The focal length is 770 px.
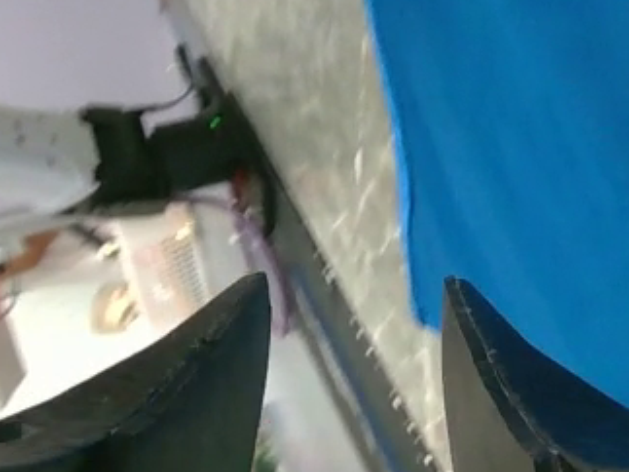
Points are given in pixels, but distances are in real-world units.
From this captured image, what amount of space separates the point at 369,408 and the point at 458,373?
386mm

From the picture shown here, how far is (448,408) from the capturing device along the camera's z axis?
12.5 cm

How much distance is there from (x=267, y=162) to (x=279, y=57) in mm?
123

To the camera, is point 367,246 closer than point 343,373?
Yes

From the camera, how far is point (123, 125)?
24.08 inches

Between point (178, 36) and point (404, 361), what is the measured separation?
0.560 metres

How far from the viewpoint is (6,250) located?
1.239 metres

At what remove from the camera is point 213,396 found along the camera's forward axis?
0.336ft

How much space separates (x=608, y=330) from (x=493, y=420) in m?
0.149

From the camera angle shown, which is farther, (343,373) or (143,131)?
(143,131)

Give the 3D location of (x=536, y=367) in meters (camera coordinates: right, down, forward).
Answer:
(0.028, 0.017, 0.096)

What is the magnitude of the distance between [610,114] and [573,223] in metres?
0.039

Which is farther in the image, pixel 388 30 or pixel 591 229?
pixel 388 30

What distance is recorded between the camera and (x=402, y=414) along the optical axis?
43.1 centimetres

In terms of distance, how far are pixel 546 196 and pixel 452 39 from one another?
0.218ft

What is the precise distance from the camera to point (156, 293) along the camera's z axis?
3.653ft

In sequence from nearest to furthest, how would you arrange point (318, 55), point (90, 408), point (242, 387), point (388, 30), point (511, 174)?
point (90, 408) → point (242, 387) → point (511, 174) → point (388, 30) → point (318, 55)

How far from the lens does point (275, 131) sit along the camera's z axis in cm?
53.6

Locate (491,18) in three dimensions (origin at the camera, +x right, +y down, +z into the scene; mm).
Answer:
(55, -67, 230)

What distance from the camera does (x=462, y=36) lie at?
25.0 centimetres

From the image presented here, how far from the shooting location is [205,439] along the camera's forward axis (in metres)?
0.099

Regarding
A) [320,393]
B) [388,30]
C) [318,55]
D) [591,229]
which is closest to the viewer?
[591,229]

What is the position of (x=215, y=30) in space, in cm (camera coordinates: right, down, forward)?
(-8.3, -17.4, 64.8)
